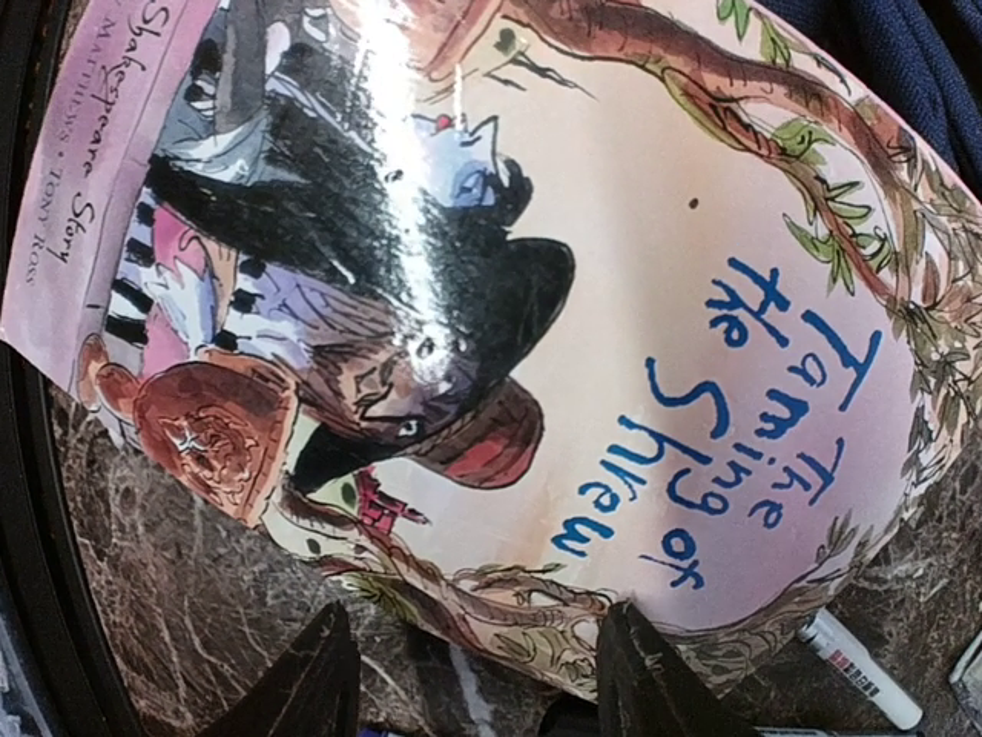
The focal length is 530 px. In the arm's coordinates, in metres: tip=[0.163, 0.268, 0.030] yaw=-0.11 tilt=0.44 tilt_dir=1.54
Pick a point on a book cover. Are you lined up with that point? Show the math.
Book cover: pixel (507, 307)
Going straight down, the gripper lands at: (480, 621)
Gap right in the image ≈ 0.005 m
Gap up in the image ≈ 0.061 m
Image right, in the arm's axes = (cos(yaw), sin(yaw)) = (cos(-0.11), sin(-0.11)) = (0.994, -0.110)
Image up, in the arm's axes = (-sin(yaw), cos(yaw)) = (0.110, 0.994)
Move = gap right × image right + gap up × image up = 0.005 × (0.994, -0.110) + 0.061 × (0.110, 0.994) = (0.012, 0.060) m
New position = tip + move = (0.163, 0.268) + (0.012, 0.060) = (0.175, 0.328) m
Distance to move = √(0.012² + 0.060²) = 0.061 m
Lined up (within 0.02 m)? 0.061 ≥ 0.02, so no
